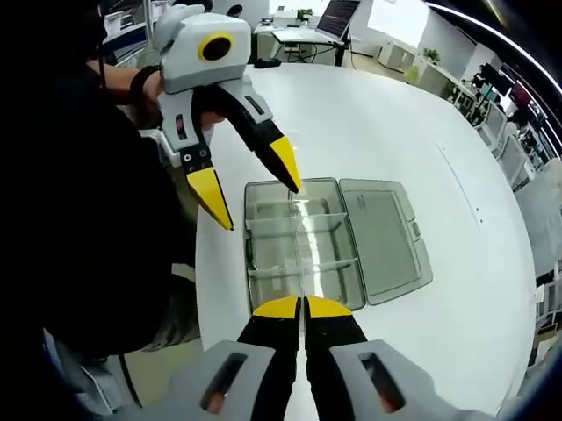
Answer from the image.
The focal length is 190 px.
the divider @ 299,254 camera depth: 23.4 centimetres
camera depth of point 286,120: 35.9 centimetres
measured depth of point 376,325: 19.6 centimetres
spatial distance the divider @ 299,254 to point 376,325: 14.3 centimetres
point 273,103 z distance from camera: 39.2 centimetres
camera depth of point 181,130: 11.2 centimetres
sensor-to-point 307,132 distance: 34.6 centimetres
